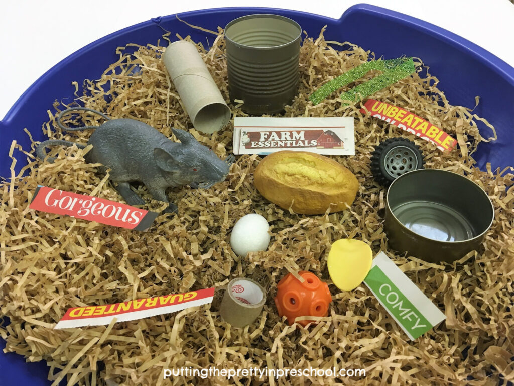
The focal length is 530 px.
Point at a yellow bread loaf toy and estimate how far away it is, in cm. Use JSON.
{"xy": [305, 182], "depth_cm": 50.7}
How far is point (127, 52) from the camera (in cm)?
70.9
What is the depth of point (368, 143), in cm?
59.4
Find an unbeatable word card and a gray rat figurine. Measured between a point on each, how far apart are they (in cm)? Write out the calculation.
Unbeatable word card: at (409, 123), depth ≈ 60.1 cm
Gray rat figurine: at (145, 158), depth ≈ 51.7 cm
Gap across the image ≈ 28.5 cm
Depth gap = 60.1 - 51.7 = 8.4 cm
Straight-line distance = √(gap across the image² + depth gap²) = √(28.5² + 8.4²) = 29.7 cm
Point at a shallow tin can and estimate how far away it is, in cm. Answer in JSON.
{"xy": [436, 215], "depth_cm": 53.8}
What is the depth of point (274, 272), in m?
0.490
